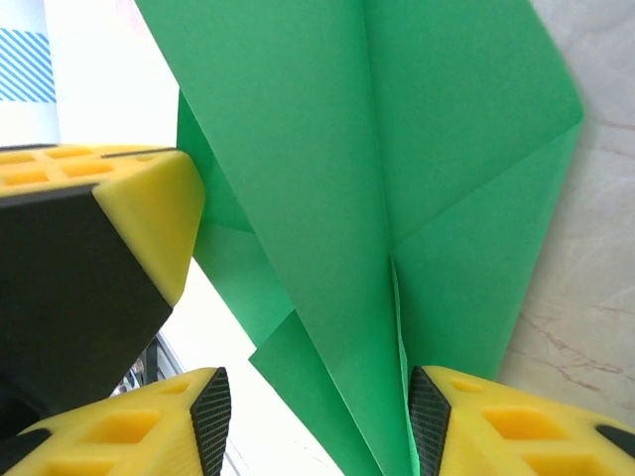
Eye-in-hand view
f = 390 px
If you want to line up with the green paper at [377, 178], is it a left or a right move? right
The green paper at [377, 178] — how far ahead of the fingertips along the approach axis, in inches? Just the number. 1.3
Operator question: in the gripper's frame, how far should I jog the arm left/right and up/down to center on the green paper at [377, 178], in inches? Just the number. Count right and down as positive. (0.6, -1.6)
